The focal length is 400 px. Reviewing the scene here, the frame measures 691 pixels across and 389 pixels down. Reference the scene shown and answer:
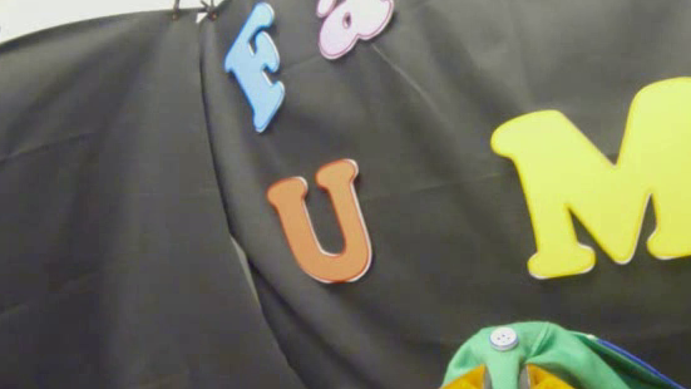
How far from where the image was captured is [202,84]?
1.25 meters

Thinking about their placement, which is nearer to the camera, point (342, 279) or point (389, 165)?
point (389, 165)

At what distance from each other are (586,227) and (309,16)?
2.647 feet

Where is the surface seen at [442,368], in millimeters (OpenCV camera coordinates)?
(181, 434, 791)

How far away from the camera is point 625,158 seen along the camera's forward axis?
48.0 centimetres

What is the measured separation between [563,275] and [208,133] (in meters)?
1.10

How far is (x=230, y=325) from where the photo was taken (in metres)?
1.06

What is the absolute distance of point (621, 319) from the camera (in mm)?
522

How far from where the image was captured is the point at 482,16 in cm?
59.6

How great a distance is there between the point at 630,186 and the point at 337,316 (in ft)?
2.41

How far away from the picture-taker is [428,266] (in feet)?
2.46

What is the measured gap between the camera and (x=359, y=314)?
0.91 m

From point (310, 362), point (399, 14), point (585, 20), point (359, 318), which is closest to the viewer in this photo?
point (585, 20)

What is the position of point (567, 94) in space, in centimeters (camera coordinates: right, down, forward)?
(32.0, -17.9, 52.3)

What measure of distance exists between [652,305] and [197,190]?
1.17 meters

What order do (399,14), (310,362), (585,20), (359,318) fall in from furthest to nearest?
1. (310,362)
2. (359,318)
3. (399,14)
4. (585,20)

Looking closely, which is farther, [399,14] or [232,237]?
[232,237]

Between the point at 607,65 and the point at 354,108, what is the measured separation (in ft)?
1.63

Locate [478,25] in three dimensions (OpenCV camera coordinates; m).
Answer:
(0.199, -0.331, 0.603)

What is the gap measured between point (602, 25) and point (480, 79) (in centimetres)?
22.3

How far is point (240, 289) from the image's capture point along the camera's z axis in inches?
44.19

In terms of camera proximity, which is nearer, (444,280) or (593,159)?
(593,159)

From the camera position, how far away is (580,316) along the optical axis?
22.46 inches
